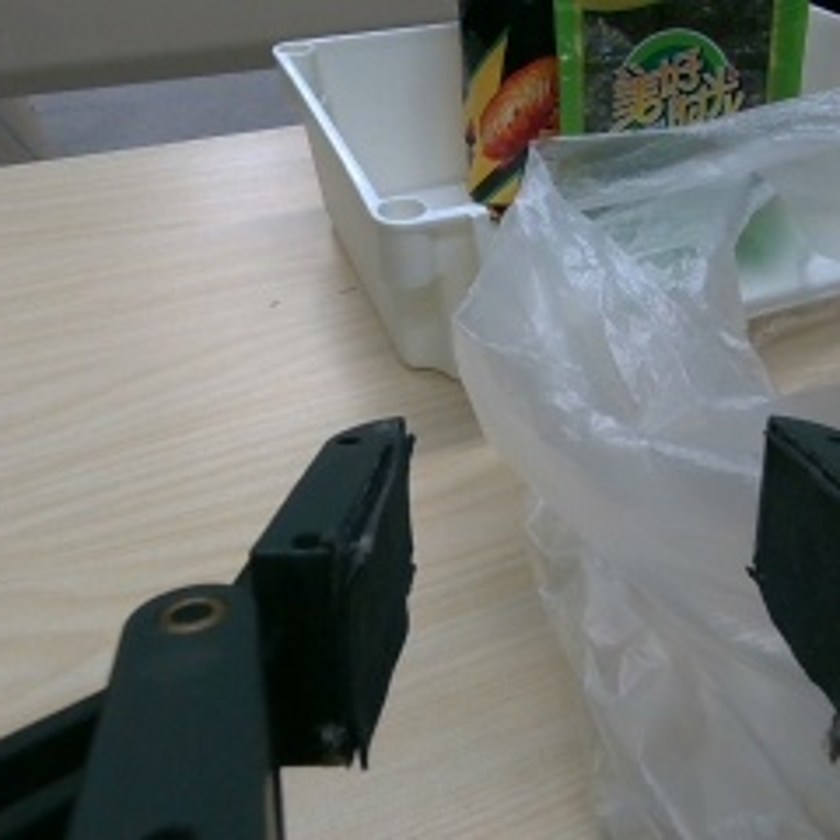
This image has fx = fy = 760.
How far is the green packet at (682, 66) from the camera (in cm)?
32.9
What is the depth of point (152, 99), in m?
2.12
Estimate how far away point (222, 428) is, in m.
0.28
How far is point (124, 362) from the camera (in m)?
0.31
